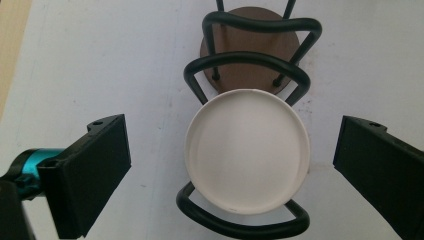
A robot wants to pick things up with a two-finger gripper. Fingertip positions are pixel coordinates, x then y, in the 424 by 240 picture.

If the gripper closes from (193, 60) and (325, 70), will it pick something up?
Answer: No

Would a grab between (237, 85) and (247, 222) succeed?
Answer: Yes

